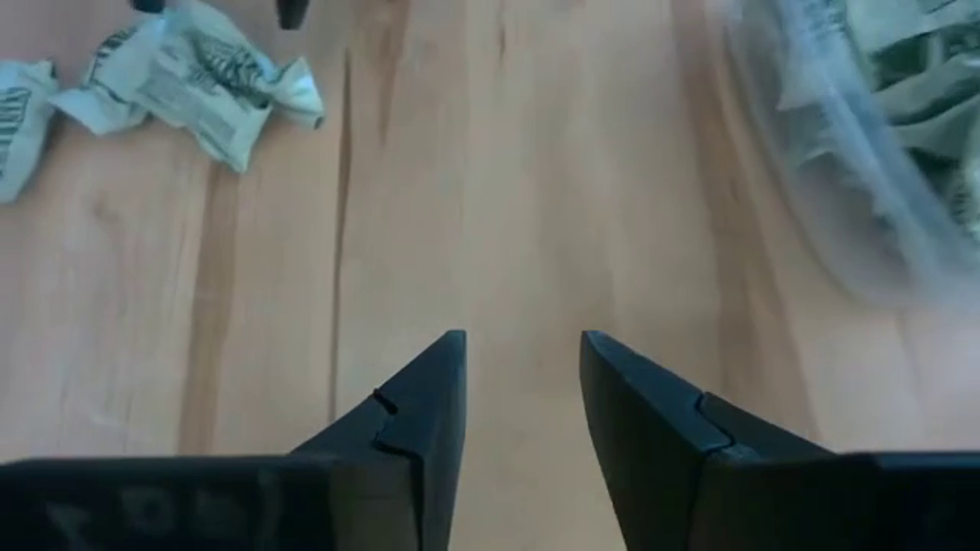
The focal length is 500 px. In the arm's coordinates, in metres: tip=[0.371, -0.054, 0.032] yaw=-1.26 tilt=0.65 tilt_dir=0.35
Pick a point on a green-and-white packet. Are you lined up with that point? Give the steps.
Green-and-white packet: pixel (28, 83)
Spot straight below the gripper: (526, 375)
Error right in the image ≈ -0.161 m
Error up in the image ≈ 0.093 m
Image right, in the arm's axes = (cos(yaw), sin(yaw)) = (cos(-1.26), sin(-1.26)) = (0.306, -0.952)
Image up, in the arm's axes = (-sin(yaw), cos(yaw)) = (0.952, 0.306)
Move = error right × image right + error up × image up = -0.161 × (0.306, -0.952) + 0.093 × (0.952, 0.306) = (0.039, 0.182) m
Goal = tip + move = (0.371, -0.054) + (0.039, 0.182) = (0.410, 0.128) m
Length of the move = √(0.039² + 0.182²) = 0.186 m
Lined up (within 0.02 m)? 0.186 ≥ 0.02, so no
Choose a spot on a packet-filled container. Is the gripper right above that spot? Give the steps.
Packet-filled container: pixel (777, 39)
Spot straight below the gripper: (526, 375)
Error right in the image ≈ 0.078 m
Error up in the image ≈ 0.099 m
Image right, in the arm's axes = (cos(yaw), sin(yaw)) = (cos(-1.26), sin(-1.26)) = (0.306, -0.952)
Image up, in the arm's axes = (-sin(yaw), cos(yaw)) = (0.952, 0.306)
Move = error right × image right + error up × image up = 0.078 × (0.306, -0.952) + 0.099 × (0.952, 0.306) = (0.118, -0.044) m
Goal = tip + move = (0.371, -0.054) + (0.118, -0.044) = (0.489, -0.098) m
Length of the move = √(0.118² + (-0.044)²) = 0.126 m
Lined up (within 0.02 m)? 0.126 ≥ 0.02, so no
